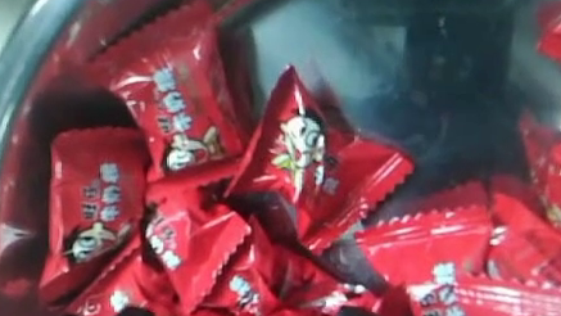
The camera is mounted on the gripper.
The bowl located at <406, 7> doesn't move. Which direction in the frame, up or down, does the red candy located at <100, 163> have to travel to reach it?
up
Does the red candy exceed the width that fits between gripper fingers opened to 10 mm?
Yes.
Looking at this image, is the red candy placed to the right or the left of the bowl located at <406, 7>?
left
